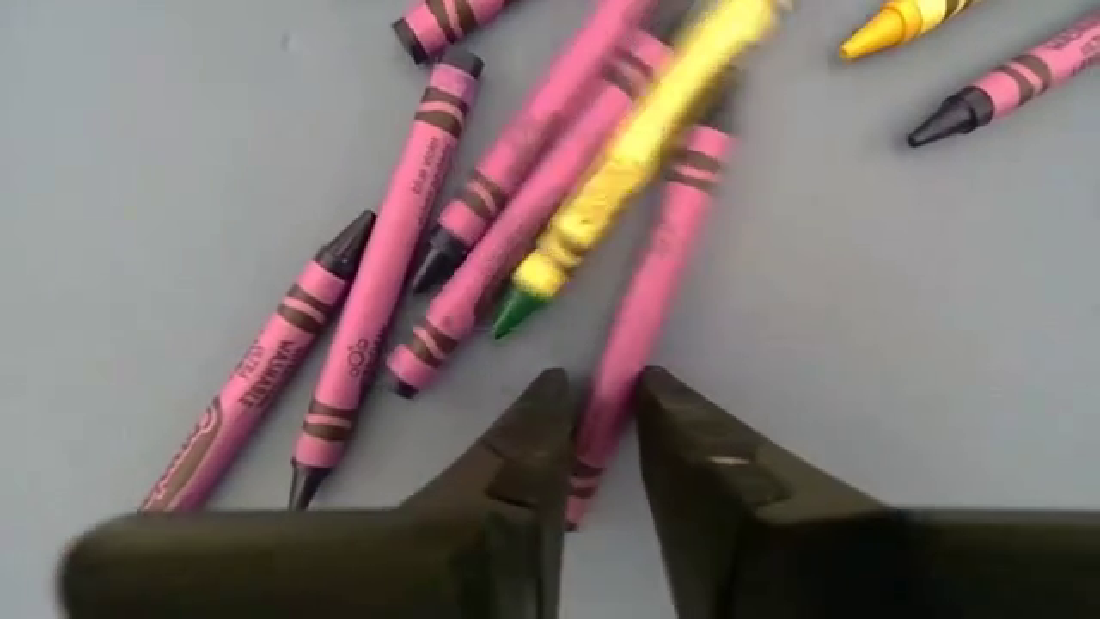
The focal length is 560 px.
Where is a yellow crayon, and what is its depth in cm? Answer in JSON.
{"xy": [906, 28], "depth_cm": 10.2}
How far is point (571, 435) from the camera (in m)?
0.10
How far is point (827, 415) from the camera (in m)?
0.11
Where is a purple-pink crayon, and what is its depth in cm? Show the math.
Position in the image: (696, 160)
Edge pixels: (569, 492), (724, 93)
Size in pixels = sqrt((724 - 569)^2 + (492 - 93)^2) = 428 px
True size: about 8.1 cm
Depth = focal length * true size / size in pixels = 560 * 8.1 / 428 = 10.6 cm
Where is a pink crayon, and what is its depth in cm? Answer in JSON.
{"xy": [346, 379], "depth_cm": 10.1}
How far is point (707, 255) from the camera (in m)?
0.11
